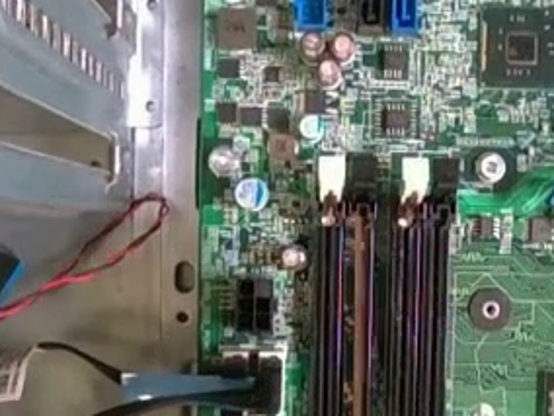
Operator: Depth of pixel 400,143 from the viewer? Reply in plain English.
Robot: About 8.3 inches.
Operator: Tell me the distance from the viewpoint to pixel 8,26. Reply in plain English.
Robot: 4.8 inches.
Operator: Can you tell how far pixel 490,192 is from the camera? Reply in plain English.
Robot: Around 8.3 inches.
